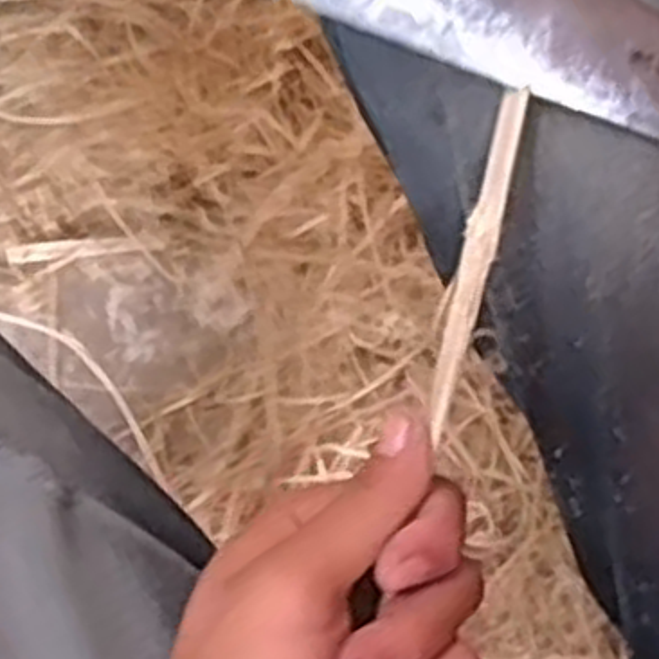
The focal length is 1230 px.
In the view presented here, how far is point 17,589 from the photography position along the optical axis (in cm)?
40.2

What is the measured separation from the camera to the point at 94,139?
0.85 meters

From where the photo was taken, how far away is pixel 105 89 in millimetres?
889

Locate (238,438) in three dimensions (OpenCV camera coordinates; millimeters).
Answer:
(-58, 73, 840)

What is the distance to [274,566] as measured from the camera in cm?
33.4

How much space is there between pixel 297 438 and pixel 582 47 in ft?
1.60

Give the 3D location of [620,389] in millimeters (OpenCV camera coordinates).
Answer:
(93, 19, 385)

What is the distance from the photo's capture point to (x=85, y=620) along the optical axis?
0.41 m

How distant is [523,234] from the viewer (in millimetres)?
381

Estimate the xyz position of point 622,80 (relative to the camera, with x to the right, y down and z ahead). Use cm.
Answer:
(8.5, -7.3, 35.0)

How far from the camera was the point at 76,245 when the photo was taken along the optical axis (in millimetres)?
918

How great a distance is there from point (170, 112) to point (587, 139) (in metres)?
0.51

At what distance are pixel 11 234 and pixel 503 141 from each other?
1.982 feet

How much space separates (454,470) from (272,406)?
12.4 cm

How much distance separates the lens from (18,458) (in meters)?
0.42

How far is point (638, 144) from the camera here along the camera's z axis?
361 mm
